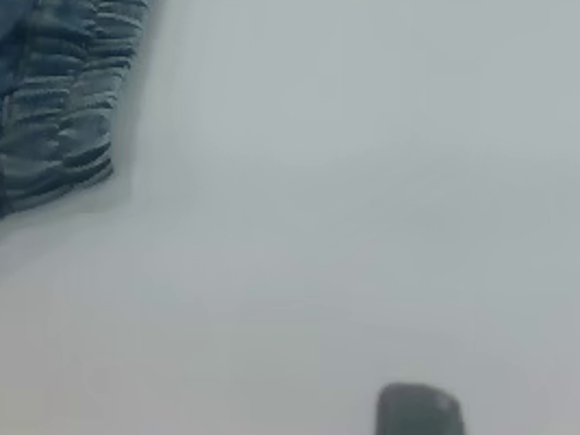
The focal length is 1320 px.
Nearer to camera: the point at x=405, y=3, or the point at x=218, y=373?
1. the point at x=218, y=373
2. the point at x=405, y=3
1.
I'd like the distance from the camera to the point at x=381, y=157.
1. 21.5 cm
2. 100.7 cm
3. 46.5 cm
3.
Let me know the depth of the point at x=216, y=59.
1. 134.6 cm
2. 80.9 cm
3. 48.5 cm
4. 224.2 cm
3.
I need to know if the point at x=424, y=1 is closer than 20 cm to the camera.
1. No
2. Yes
1.
